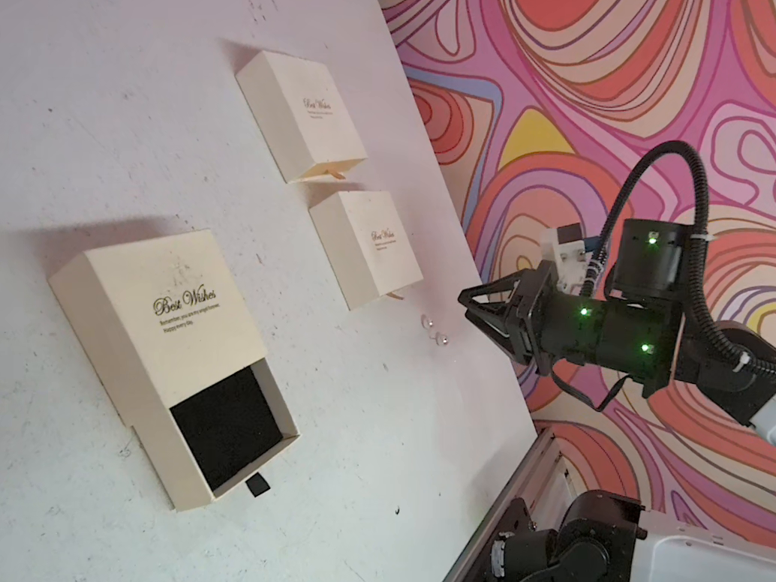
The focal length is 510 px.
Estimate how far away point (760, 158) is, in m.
0.622
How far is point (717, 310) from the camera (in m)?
0.672
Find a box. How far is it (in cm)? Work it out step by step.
Pixel: (149, 297)
Endpoints: (123, 244), (246, 477)
Apparent span = √((246 − 123)² + (477 − 244)²) = 263 px
Actual span ≈ 13.2 cm
Depth = focal length × actual span / apparent span = 510 × 13.2 / 263 = 25.6 cm
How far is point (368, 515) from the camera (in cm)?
39.3
